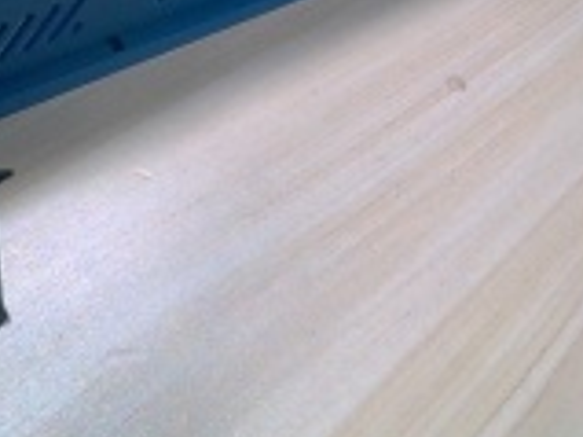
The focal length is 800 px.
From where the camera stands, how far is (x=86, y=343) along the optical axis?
0.16 meters

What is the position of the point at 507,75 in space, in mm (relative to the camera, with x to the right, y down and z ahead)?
(64, -43, 243)

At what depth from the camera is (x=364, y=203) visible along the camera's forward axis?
202 millimetres

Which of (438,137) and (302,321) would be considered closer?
(302,321)

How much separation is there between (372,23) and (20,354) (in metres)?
0.14

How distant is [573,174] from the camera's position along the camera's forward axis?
0.756ft

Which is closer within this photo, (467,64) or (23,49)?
(23,49)

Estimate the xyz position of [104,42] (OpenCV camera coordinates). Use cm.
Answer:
(-4.7, -4.4, 19.1)

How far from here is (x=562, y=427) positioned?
189mm

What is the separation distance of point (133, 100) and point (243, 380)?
0.239ft

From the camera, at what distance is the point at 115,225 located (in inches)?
6.93

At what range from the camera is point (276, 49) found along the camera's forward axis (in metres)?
0.22

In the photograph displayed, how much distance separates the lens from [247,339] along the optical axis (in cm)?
17.4

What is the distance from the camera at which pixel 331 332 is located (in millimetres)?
181

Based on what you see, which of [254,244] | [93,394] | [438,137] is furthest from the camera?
[438,137]

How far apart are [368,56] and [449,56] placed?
2.7 cm

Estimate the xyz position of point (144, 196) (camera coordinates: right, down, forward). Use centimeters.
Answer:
(-3.4, -0.5, 18.2)

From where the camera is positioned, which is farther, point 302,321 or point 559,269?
point 559,269

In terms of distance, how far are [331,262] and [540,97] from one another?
9.6 centimetres

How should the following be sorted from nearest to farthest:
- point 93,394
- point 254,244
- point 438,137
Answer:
1. point 93,394
2. point 254,244
3. point 438,137

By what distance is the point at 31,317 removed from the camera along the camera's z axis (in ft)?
0.53

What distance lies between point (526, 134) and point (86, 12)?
129 millimetres

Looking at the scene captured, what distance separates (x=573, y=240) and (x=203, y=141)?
3.99 inches
